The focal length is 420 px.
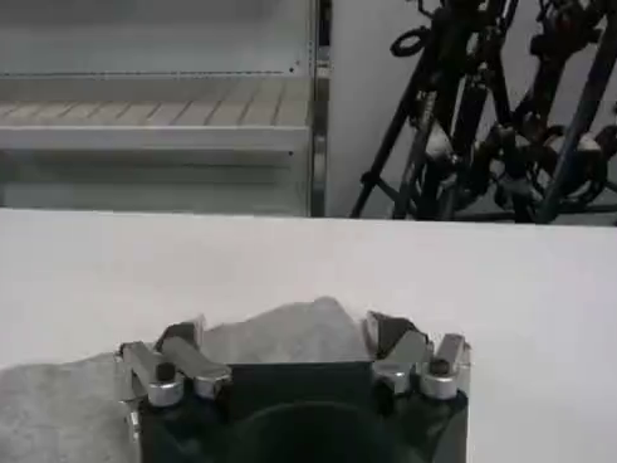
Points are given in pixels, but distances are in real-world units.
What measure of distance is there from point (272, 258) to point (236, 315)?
56mm

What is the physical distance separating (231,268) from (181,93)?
707 mm

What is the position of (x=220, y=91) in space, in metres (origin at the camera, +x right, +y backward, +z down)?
(-0.187, -0.873, -0.296)

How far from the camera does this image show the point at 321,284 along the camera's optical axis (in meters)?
0.249

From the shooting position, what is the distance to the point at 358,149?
1.121m

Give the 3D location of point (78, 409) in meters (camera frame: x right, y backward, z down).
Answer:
(-0.101, -0.173, 0.078)

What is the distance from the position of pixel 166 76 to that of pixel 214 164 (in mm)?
236

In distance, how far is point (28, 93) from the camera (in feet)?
2.873

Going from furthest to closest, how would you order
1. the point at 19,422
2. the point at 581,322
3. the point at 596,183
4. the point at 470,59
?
the point at 596,183, the point at 470,59, the point at 581,322, the point at 19,422

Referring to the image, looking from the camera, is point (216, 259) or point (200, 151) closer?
point (216, 259)

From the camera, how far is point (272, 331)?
0.217 meters

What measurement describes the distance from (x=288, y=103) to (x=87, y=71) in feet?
1.809

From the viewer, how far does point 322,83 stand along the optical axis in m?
0.543

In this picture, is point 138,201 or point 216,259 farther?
point 138,201

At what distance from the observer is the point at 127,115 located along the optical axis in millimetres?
751

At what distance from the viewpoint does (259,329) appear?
218 millimetres

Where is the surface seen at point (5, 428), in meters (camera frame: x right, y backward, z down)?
(-0.128, -0.164, 0.083)

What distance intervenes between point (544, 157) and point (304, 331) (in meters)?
0.760

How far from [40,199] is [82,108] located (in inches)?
19.16

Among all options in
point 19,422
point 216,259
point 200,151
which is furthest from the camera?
point 200,151

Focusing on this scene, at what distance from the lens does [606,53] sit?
28.75 inches

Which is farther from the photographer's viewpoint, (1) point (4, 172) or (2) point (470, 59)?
(1) point (4, 172)

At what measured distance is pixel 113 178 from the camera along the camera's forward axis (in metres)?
1.092
